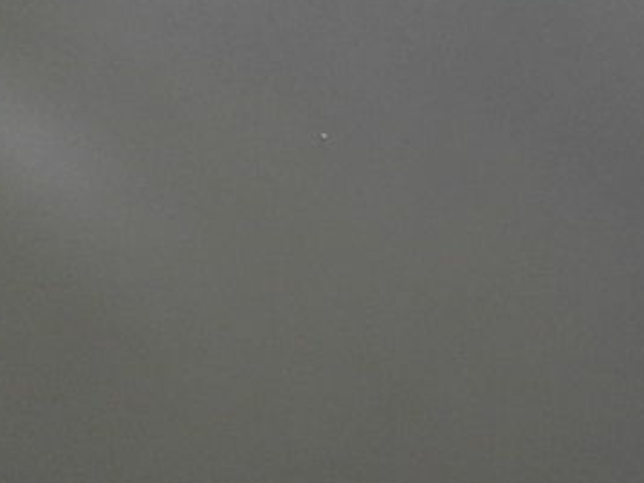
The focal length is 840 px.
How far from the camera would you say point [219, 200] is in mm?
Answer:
The camera is 294 mm from point [219, 200].
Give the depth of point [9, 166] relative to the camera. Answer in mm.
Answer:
Estimated at 303 mm.
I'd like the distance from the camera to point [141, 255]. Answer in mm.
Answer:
The camera is 292 mm from point [141, 255].
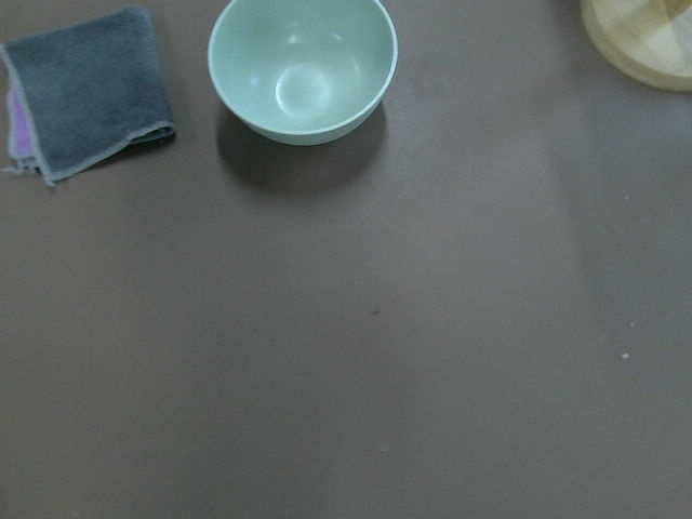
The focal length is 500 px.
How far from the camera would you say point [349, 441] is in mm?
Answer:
The camera is 342 mm from point [349, 441].
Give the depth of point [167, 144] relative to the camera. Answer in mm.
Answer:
Estimated at 401 mm.
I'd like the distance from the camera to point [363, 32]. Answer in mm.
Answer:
The camera is 390 mm from point [363, 32].
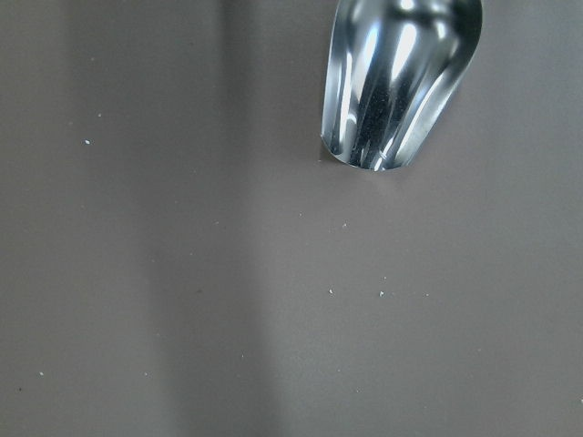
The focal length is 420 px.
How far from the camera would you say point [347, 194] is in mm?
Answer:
The camera is 332 mm from point [347, 194].
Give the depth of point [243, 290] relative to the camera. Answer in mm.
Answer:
Estimated at 343 mm.
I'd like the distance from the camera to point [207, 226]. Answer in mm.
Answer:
The camera is 337 mm from point [207, 226].
